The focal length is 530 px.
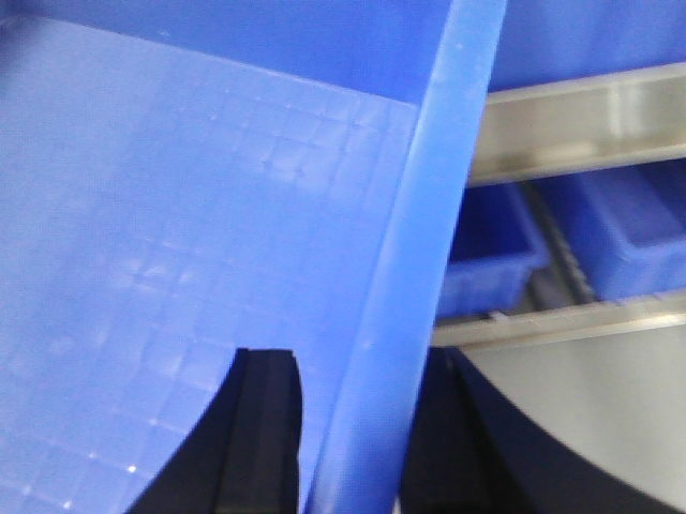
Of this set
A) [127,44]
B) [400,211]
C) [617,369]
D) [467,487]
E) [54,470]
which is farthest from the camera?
[617,369]

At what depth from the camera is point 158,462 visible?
0.770ft

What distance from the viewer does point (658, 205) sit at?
3.087 ft

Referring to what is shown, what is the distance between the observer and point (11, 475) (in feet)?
0.759

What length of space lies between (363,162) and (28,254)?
189 millimetres

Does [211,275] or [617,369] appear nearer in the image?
[211,275]

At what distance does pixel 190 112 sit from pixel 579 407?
97.8cm

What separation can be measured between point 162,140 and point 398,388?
0.808 feet

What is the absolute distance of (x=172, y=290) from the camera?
0.272 meters

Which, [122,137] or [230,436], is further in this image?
[122,137]

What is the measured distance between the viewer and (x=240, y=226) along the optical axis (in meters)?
0.290

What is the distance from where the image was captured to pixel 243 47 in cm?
33.0

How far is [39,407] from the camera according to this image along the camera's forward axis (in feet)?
0.814

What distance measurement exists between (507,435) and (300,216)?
223mm

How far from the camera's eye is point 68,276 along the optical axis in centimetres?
27.9

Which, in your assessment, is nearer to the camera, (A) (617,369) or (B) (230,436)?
(B) (230,436)

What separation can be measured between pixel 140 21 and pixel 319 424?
269mm

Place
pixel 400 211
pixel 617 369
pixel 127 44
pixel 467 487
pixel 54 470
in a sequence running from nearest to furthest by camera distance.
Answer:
pixel 467 487, pixel 400 211, pixel 54 470, pixel 127 44, pixel 617 369

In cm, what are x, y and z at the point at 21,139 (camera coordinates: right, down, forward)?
(-19.2, -6.0, 32.1)

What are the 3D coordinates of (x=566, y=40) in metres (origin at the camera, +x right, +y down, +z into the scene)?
(0.164, -0.146, 0.391)

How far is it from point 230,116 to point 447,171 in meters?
0.192

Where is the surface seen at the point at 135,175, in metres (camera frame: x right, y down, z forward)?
(-0.118, -0.037, 0.305)

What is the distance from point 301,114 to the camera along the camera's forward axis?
322 millimetres
